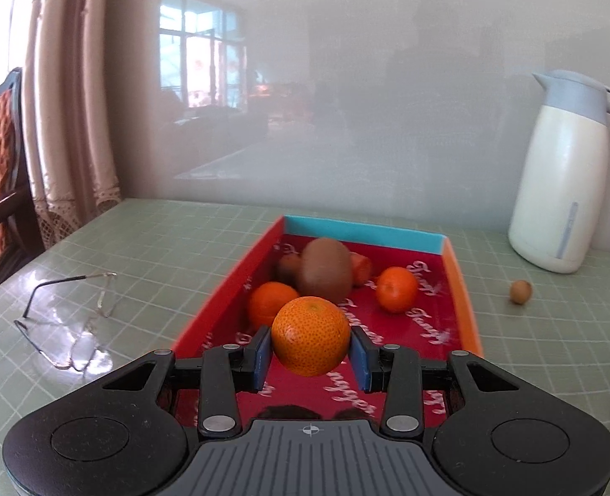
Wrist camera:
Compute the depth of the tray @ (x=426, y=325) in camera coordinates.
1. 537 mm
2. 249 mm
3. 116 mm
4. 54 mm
2. 249 mm

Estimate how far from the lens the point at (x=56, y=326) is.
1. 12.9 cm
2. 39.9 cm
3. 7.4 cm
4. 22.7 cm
4. 22.7 cm

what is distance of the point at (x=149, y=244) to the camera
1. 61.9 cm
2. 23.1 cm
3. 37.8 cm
3. 37.8 cm

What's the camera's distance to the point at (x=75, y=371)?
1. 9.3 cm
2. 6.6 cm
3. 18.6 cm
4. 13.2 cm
3. 18.6 cm

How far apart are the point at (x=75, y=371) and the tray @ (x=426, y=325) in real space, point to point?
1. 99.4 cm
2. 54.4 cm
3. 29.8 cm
3. 29.8 cm

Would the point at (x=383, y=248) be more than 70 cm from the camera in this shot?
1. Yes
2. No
2. No

